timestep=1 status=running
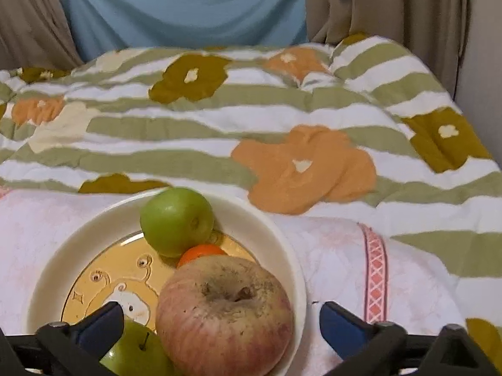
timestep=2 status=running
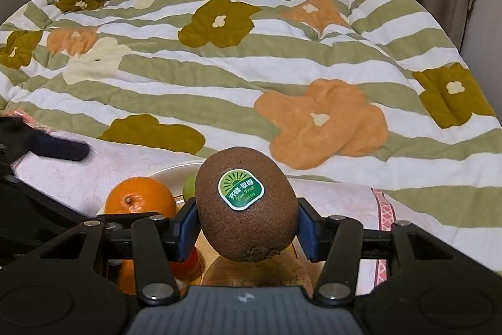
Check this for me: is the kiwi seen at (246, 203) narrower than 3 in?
yes
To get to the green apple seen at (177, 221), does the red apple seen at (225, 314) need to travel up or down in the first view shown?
up
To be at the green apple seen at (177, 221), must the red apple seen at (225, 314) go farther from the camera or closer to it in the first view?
farther
